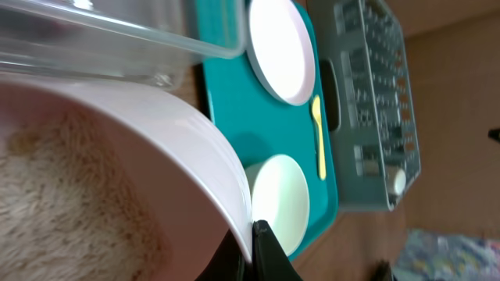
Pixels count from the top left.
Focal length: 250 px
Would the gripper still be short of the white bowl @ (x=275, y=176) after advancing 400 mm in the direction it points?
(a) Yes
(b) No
b

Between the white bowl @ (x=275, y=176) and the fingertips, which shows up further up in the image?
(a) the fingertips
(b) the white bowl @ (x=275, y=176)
b

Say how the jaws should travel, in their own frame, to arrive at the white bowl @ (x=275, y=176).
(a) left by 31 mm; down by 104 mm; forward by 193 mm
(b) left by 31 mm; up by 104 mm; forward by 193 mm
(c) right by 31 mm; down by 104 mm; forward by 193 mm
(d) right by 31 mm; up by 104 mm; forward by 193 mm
c

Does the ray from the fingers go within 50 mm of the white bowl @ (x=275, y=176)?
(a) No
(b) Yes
a

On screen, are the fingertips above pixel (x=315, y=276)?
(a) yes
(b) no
a

